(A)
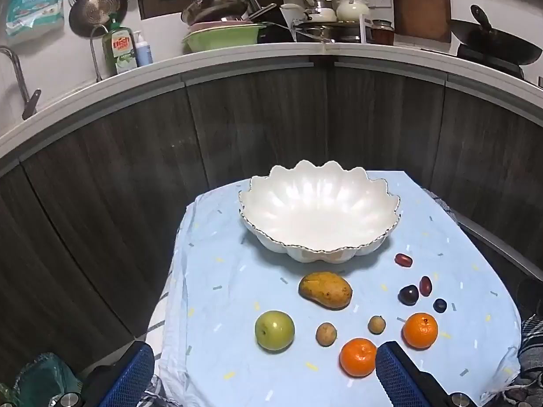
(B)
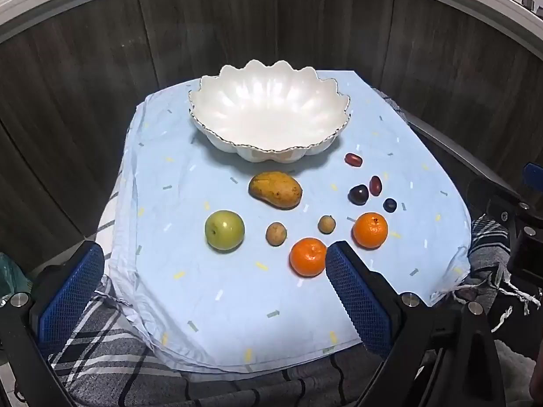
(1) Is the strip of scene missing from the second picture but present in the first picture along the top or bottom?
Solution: top
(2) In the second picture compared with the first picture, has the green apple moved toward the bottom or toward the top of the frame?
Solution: toward the top
